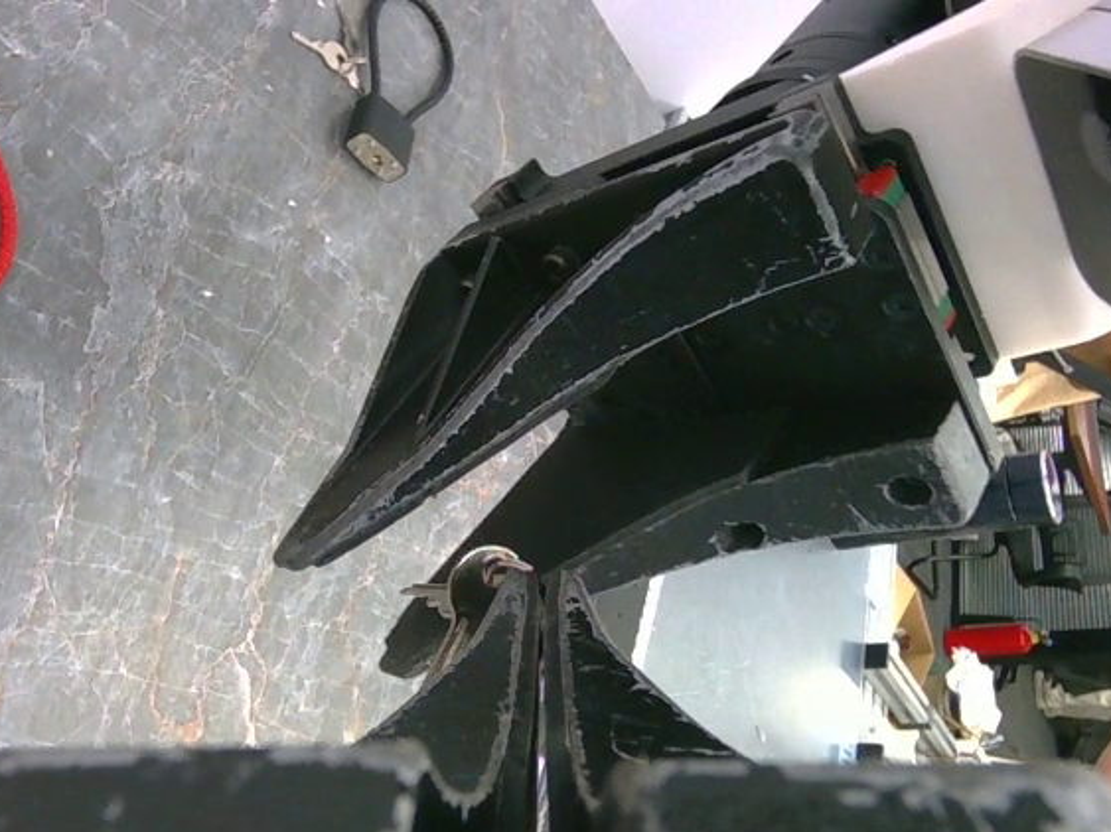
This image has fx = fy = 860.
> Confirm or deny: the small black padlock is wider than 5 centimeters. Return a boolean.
False
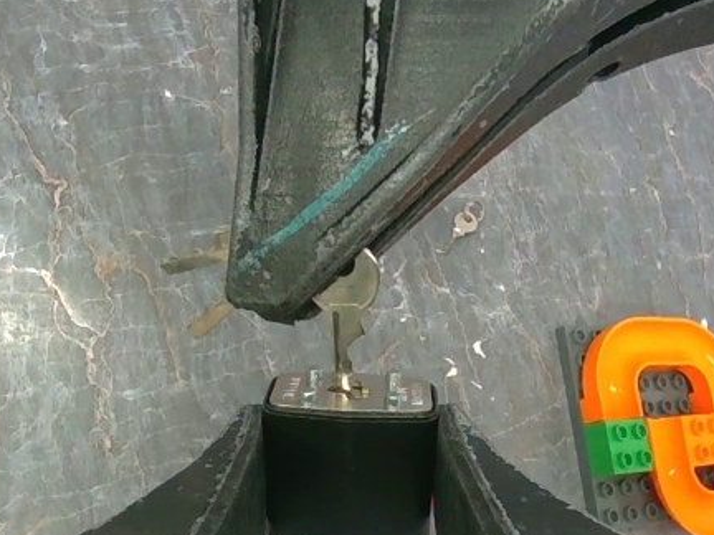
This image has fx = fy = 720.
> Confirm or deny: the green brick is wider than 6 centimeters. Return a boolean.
False
